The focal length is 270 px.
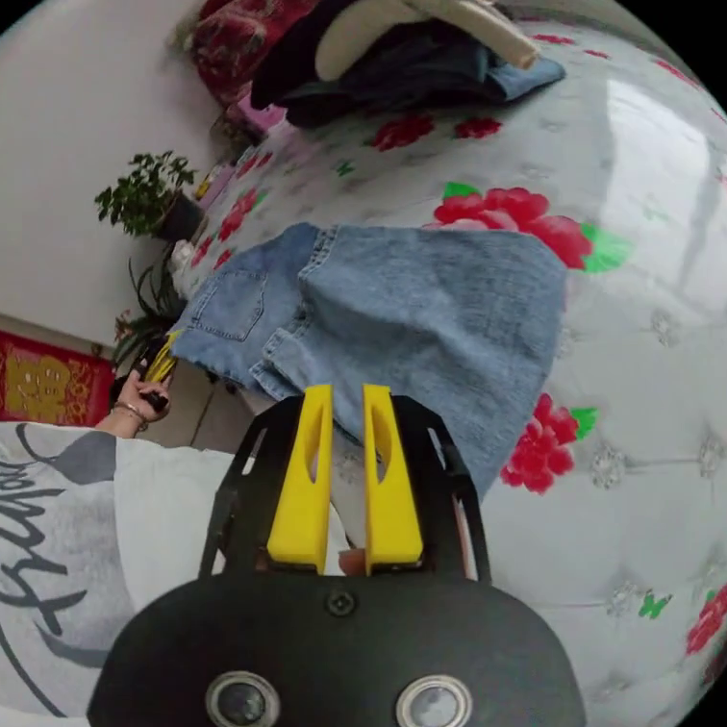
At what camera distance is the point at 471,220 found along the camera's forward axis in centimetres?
25.9

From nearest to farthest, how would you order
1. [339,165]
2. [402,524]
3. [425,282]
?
1. [402,524]
2. [425,282]
3. [339,165]

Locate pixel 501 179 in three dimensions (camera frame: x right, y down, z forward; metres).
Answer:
(0.163, -0.213, 0.255)

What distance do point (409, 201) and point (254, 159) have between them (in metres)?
0.856

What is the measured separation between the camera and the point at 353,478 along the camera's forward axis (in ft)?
0.775

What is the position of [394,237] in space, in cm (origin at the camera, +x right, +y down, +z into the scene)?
(3.5, -13.3, 27.1)

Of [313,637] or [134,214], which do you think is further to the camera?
[134,214]

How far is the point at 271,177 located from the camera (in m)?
0.608

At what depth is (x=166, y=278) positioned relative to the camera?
0.994 metres

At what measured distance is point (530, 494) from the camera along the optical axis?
0.161 meters

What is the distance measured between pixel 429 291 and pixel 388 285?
4.1 centimetres

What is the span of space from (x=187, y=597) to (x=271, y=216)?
0.614 metres

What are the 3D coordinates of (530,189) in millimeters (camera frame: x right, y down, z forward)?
(184, -190, 233)

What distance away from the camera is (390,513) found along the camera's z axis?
6.4cm

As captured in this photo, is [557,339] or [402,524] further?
[557,339]

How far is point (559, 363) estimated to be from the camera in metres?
0.180

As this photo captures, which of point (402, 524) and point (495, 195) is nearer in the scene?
point (402, 524)

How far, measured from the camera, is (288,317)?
325 millimetres

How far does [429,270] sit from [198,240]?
2.979ft

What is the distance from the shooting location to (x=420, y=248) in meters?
0.254

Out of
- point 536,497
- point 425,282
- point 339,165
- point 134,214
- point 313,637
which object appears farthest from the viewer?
point 134,214

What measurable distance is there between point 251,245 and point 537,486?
600mm

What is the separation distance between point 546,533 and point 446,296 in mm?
202
